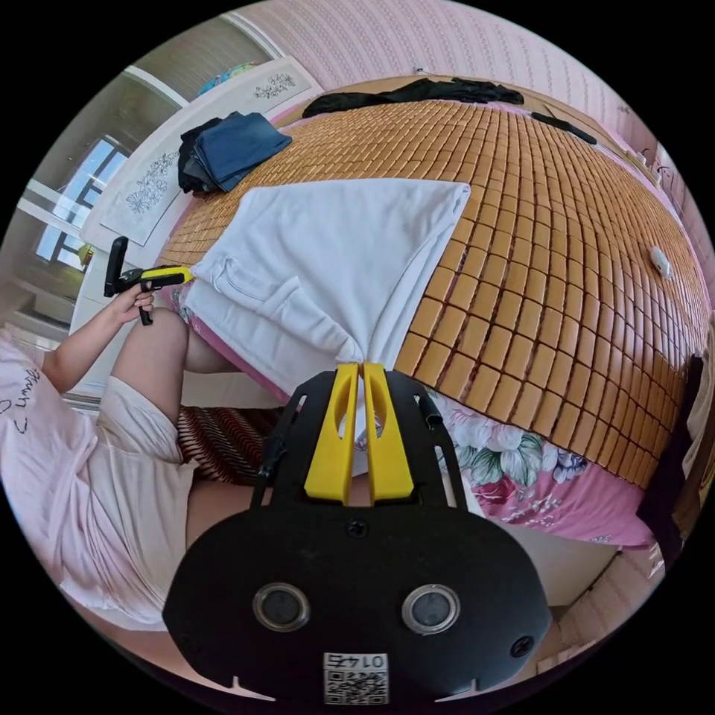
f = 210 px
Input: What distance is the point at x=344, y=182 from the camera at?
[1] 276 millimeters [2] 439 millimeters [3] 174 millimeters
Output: 1
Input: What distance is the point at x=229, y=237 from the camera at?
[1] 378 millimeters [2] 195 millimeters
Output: 1
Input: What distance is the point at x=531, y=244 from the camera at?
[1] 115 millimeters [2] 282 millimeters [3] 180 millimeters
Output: 3
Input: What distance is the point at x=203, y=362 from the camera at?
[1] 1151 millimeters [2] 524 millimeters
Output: 2
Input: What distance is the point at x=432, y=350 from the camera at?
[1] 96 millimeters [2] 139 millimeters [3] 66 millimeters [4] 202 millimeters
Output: 4
